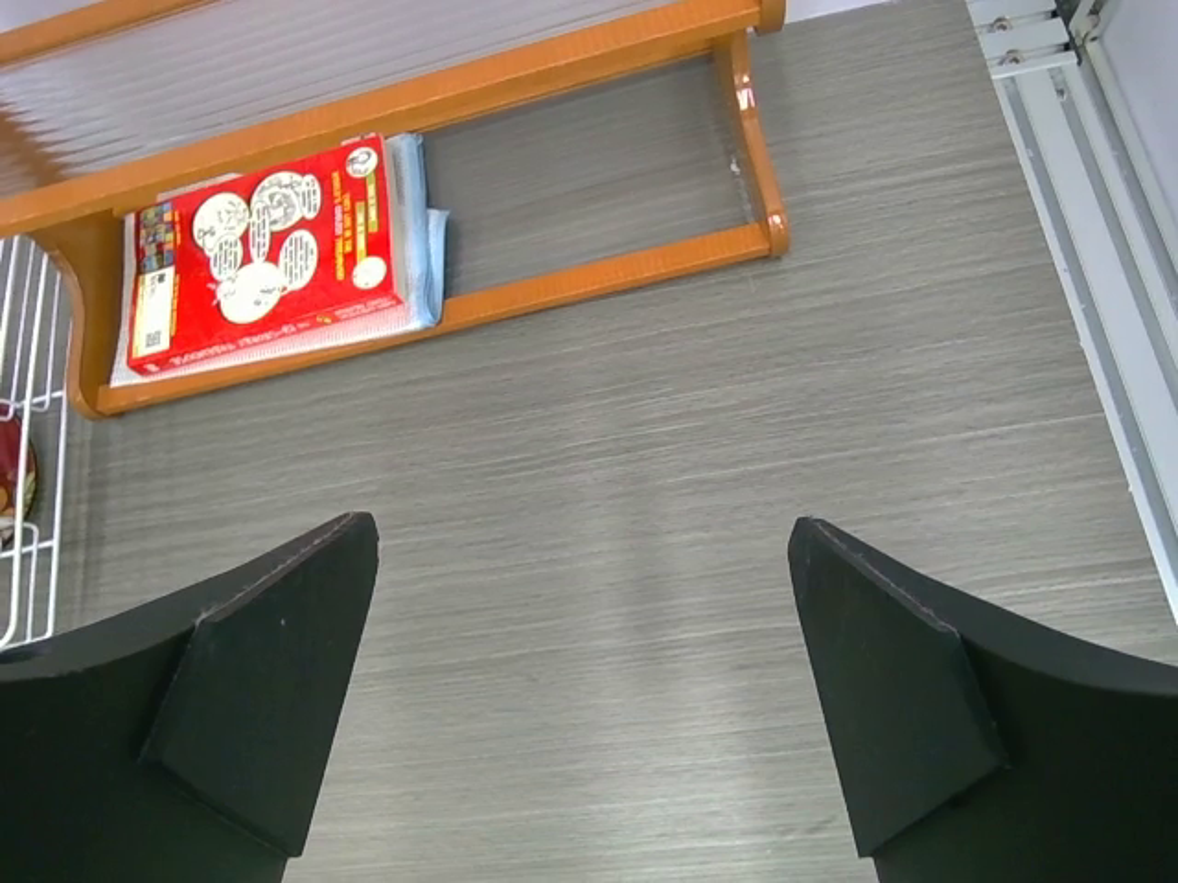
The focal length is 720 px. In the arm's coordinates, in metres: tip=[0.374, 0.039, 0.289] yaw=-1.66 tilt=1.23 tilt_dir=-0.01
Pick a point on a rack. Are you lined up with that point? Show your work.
Rack: pixel (70, 216)
Going straight down, the gripper lands at: (686, 638)
Gap right in the picture ≈ -0.303 m
Gap up in the picture ≈ 0.204 m
Picture right, in the arm's axes = (cos(yaw), sin(yaw)) = (cos(-1.66), sin(-1.66)) = (-0.089, -0.996)
Picture up, in the arm's axes = (-sin(yaw), cos(yaw)) = (0.996, -0.089)
Move = gap right × picture right + gap up × picture up = -0.303 × (-0.089, -0.996) + 0.204 × (0.996, -0.089) = (0.230, 0.284) m
New position = tip + move = (0.374, 0.039) + (0.230, 0.284) = (0.604, 0.323) m
Length of the move = √(0.230² + 0.284²) = 0.365 m
Lined up (within 0.02 m)? 0.365 ≥ 0.02, so no
